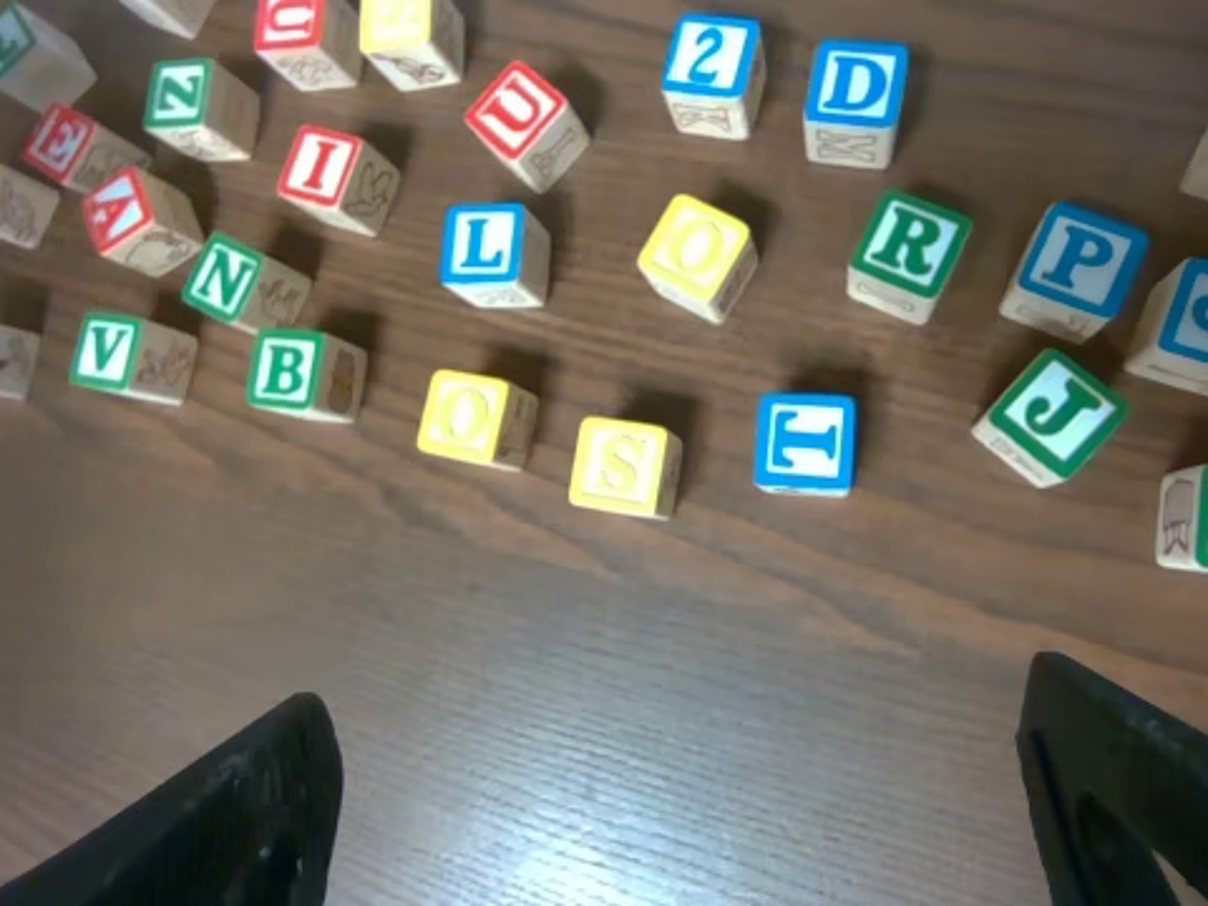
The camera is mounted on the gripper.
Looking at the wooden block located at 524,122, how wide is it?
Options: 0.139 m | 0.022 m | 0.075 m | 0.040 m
0.040 m

